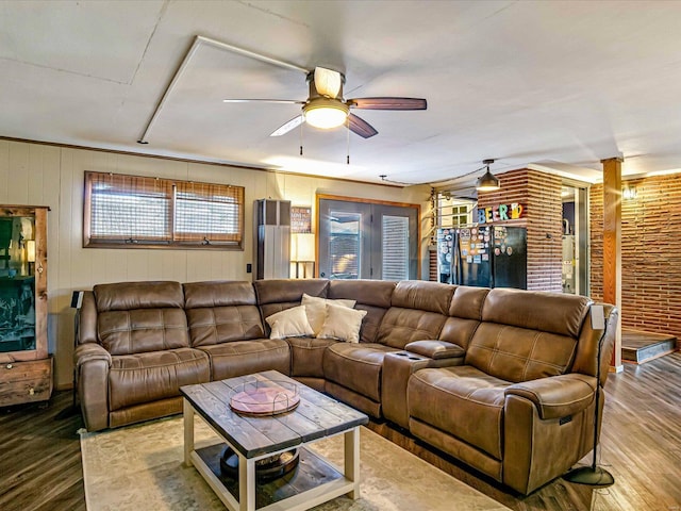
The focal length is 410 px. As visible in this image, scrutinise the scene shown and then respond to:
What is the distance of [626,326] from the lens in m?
6.27

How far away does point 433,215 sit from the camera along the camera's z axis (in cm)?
694

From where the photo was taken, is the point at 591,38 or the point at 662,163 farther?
the point at 662,163

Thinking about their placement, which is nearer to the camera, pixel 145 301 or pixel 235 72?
pixel 235 72

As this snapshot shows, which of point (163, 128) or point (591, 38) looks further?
point (163, 128)

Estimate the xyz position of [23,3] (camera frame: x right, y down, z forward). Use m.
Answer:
(-1.36, -1.08, 1.77)

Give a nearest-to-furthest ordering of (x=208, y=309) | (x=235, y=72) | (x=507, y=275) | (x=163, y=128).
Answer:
(x=235, y=72), (x=163, y=128), (x=208, y=309), (x=507, y=275)

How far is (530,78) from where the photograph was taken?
2.56 meters

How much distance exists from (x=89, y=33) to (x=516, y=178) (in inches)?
190

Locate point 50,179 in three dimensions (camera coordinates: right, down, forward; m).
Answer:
(-2.88, -0.76, 4.08)

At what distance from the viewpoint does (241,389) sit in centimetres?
268

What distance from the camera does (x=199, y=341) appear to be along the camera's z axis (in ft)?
13.1

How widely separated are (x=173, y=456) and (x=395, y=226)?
4706mm

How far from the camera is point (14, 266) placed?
12.2 feet

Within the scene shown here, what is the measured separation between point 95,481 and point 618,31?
3.73 meters

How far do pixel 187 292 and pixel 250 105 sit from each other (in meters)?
2.10

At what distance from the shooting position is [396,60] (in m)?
2.30

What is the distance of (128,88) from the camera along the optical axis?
2.72 metres

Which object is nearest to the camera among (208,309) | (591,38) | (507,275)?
(591,38)

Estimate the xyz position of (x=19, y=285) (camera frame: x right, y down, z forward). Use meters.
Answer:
(-2.91, 0.27, 3.73)

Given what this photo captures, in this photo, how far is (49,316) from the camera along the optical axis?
4.07 metres

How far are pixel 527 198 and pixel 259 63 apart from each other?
13.4 feet

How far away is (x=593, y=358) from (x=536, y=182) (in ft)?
10.8
